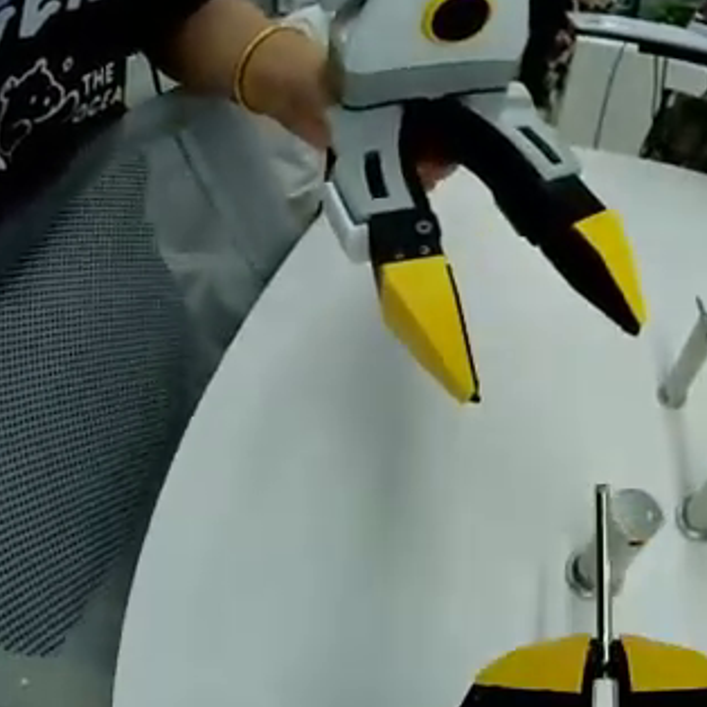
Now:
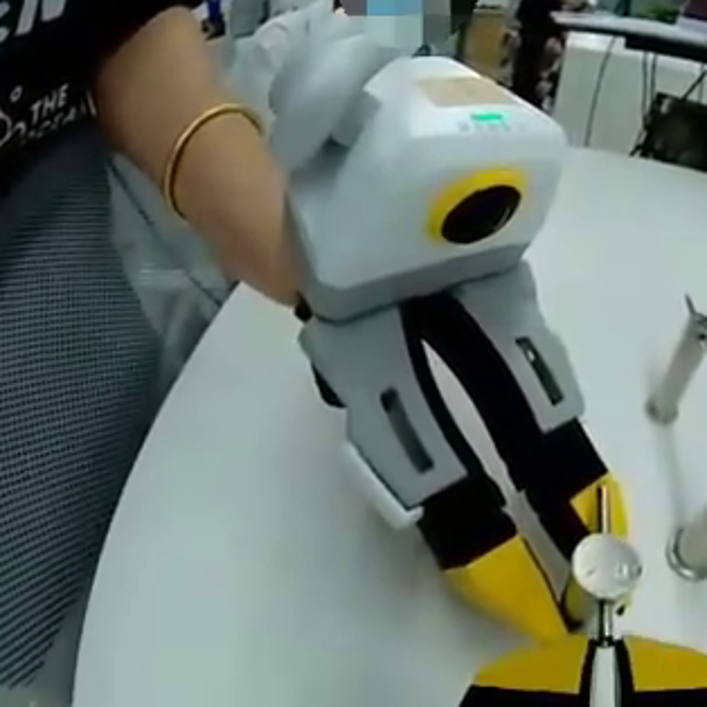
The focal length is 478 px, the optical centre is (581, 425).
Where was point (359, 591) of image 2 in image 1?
[408, 547]
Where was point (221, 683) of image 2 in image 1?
[275, 634]
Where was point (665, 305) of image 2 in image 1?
[674, 301]
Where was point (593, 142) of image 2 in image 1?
[601, 145]
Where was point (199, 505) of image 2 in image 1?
[251, 473]
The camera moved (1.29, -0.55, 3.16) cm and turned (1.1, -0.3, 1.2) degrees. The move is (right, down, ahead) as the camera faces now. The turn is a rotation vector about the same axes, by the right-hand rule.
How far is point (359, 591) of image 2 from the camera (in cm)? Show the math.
Same point in image 1: (408, 547)
Lens distortion: too large to triangulate
Estimated depth ≈ 16.5 cm
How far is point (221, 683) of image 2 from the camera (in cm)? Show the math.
Same point in image 1: (275, 634)
Lens distortion: too large to triangulate
Estimated depth ≈ 12.4 cm
